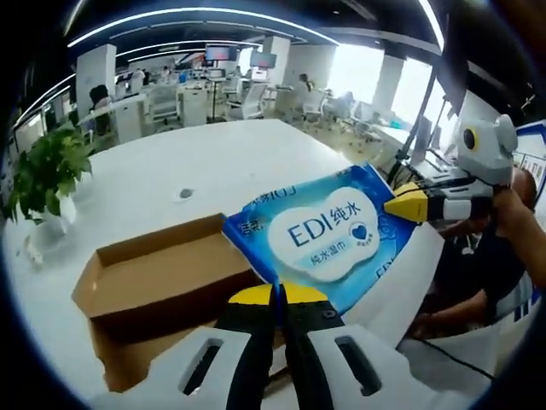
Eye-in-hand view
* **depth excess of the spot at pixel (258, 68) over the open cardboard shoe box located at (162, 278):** 2.7 meters.
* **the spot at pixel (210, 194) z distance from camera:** 0.5 meters.
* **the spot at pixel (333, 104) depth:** 3.7 meters.
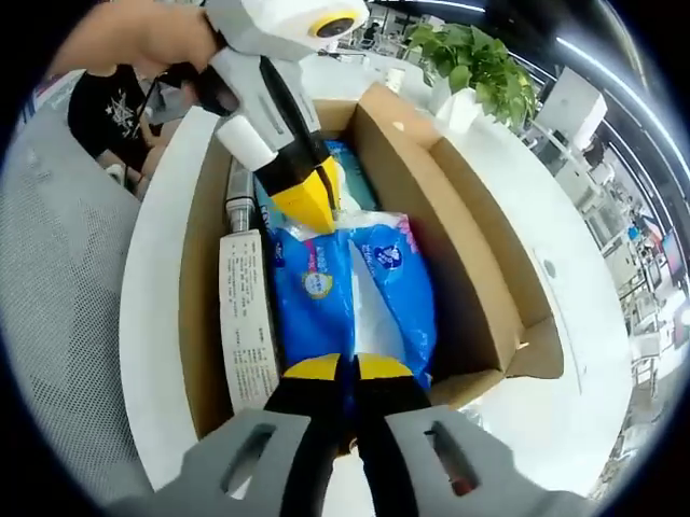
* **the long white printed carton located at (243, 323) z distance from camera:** 0.1 meters.
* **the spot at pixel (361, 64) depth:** 0.8 meters.
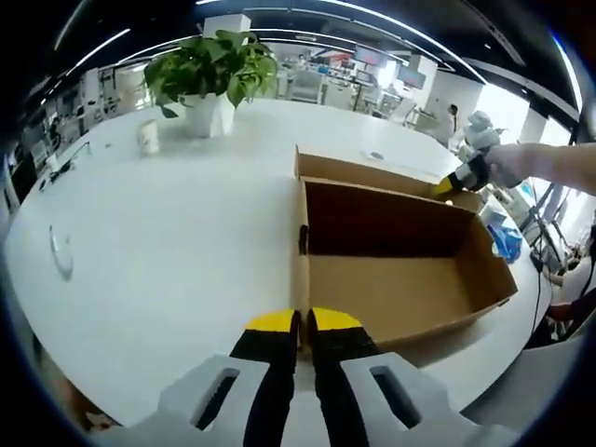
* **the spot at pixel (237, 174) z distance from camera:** 0.3 meters.
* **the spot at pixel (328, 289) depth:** 0.2 meters.
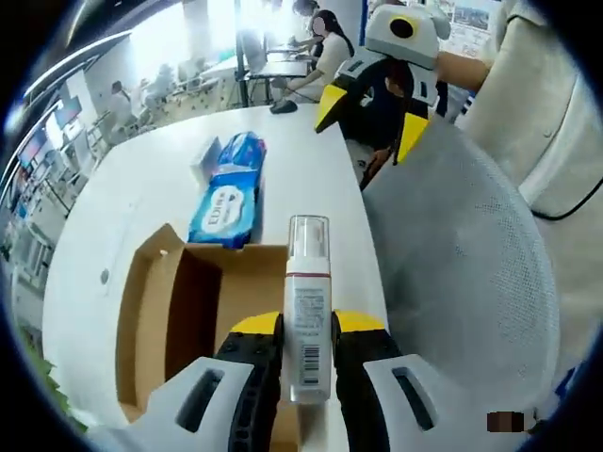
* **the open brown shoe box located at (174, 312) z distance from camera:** 0.2 meters.
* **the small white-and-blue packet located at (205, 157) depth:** 0.4 meters.
